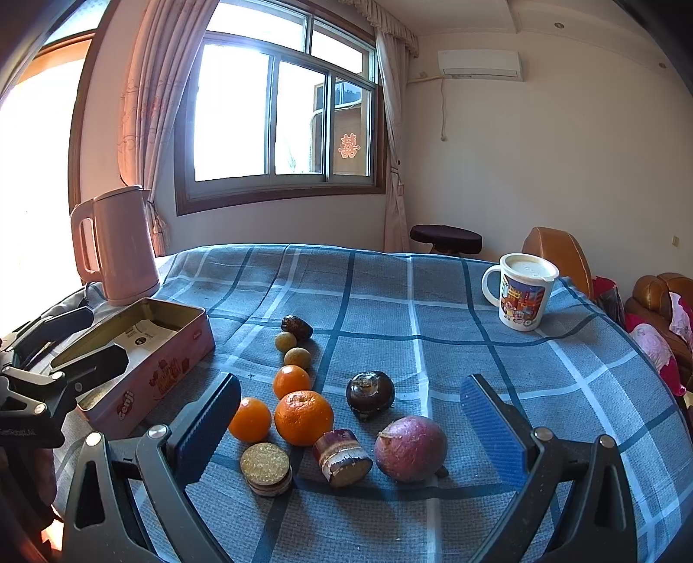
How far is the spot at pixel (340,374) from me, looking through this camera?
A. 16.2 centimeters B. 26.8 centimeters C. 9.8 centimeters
B. 26.8 centimeters

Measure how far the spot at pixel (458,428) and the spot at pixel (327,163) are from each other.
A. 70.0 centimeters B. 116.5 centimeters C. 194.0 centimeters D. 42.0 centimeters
C. 194.0 centimeters

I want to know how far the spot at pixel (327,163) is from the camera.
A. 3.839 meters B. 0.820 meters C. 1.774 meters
C. 1.774 meters

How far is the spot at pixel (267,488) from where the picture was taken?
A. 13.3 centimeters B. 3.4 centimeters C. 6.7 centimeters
A. 13.3 centimeters

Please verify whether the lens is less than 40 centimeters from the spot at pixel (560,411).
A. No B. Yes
B. Yes

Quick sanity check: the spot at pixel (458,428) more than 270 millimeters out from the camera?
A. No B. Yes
A. No

